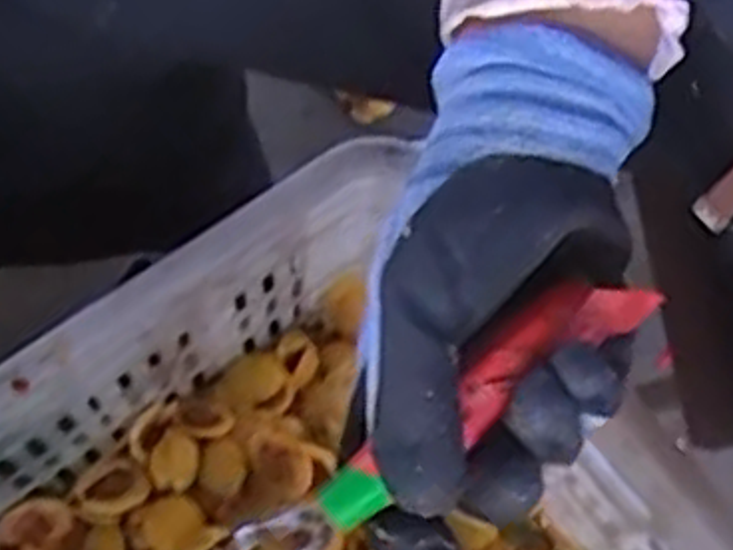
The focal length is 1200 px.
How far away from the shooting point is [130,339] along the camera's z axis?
562 millimetres

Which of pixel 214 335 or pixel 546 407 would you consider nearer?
pixel 546 407

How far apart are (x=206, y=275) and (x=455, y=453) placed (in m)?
0.255

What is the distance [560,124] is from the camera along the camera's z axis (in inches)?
14.17

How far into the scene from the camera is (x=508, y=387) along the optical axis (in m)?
0.354

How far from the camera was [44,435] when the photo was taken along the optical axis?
0.588 meters

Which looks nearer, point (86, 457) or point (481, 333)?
point (481, 333)

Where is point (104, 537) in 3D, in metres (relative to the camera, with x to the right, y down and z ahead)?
(-0.140, 0.140, 0.642)

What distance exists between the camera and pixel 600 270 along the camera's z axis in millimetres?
360

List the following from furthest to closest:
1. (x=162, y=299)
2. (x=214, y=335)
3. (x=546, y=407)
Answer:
(x=214, y=335) > (x=162, y=299) > (x=546, y=407)

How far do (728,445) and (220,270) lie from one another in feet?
0.795

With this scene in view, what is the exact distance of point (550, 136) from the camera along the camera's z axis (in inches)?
14.09

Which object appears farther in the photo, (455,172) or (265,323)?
(265,323)

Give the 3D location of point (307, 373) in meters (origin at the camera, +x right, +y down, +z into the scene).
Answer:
(-0.034, 0.057, 0.695)

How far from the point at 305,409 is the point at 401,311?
14.25 inches

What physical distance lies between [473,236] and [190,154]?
23.5cm

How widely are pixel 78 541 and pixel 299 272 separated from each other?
18.6 cm

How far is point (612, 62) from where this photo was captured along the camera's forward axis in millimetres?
364

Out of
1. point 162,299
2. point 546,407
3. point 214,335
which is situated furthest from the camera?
point 214,335

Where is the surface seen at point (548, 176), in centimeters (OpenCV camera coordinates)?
(5.3, -2.9, 35.2)

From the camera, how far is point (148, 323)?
0.561 m

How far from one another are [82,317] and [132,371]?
0.066 metres

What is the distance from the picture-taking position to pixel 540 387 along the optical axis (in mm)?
335
